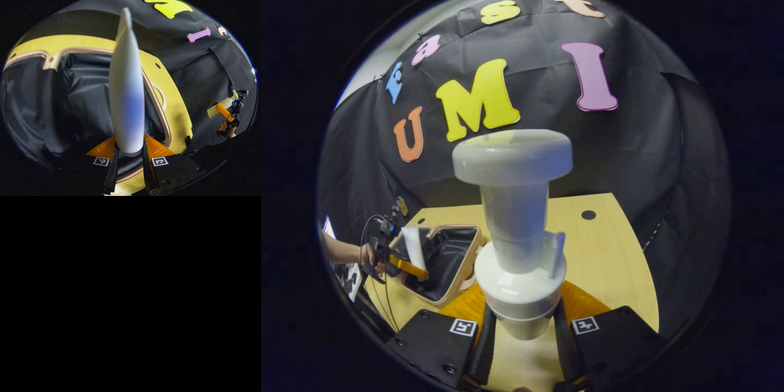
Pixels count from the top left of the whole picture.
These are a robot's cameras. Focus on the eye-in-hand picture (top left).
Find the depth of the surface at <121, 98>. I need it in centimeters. 6.9 centimeters, roughly.
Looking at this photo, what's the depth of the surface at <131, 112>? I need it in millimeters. It's 72 millimeters away.
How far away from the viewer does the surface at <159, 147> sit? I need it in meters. That's 0.087 meters.
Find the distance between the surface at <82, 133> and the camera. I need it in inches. It's roughly 5.4 inches from the lens.
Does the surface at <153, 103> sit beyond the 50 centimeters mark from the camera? No.
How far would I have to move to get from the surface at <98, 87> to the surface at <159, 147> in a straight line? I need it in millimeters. ~186 millimeters
